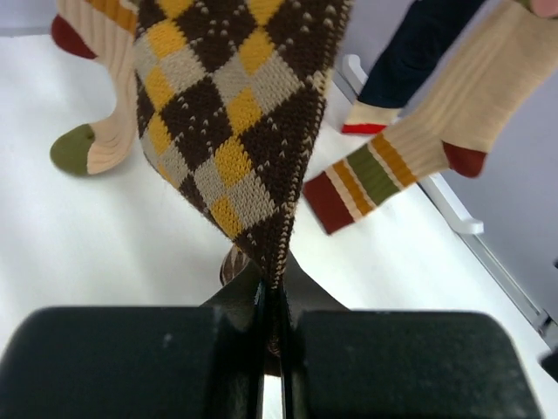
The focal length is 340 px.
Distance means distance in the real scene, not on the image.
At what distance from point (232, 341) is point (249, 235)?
51 mm

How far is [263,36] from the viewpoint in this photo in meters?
0.08

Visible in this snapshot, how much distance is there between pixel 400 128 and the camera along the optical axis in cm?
33.6

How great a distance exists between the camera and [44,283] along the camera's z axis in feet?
0.90

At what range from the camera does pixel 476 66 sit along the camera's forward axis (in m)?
0.27

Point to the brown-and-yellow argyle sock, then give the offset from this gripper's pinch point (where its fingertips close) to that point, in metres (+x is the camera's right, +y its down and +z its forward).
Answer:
(235,130), offset (-0.008, -0.040, -0.059)

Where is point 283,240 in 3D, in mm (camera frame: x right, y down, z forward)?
(1, 7, 88)

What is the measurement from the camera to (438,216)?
481mm

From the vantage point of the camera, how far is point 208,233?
0.35m

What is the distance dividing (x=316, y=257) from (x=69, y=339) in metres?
0.35

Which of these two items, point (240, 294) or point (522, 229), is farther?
point (522, 229)

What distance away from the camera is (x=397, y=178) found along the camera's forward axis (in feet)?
1.14

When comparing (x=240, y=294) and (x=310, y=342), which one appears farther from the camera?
(x=240, y=294)

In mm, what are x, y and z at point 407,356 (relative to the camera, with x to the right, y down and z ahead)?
(12, 13, 32)

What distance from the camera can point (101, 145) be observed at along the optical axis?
328 mm

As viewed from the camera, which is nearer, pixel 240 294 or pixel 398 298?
pixel 240 294

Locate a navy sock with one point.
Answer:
[418, 44]

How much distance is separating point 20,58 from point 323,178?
366 millimetres

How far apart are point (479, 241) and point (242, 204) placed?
509 mm
